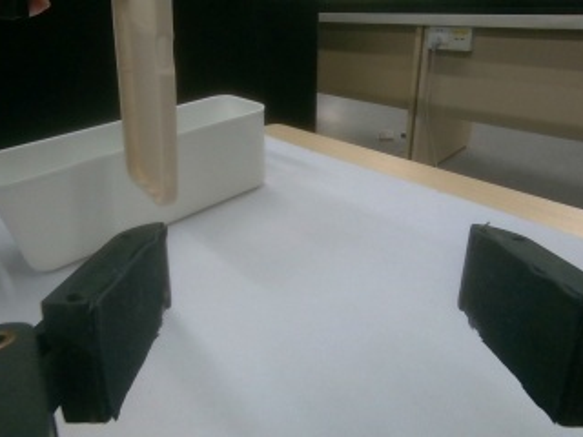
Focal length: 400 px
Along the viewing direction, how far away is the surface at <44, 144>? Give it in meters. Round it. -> Around 0.38 meters.
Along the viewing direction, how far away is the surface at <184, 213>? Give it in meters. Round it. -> Around 0.42 meters.
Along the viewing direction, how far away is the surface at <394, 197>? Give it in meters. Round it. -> Around 0.44 meters.
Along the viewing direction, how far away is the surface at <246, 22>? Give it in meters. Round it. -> Around 1.17 meters.
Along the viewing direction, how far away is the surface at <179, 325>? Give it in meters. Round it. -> Around 0.29 meters.
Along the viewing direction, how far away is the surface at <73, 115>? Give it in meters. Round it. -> Around 0.89 meters.
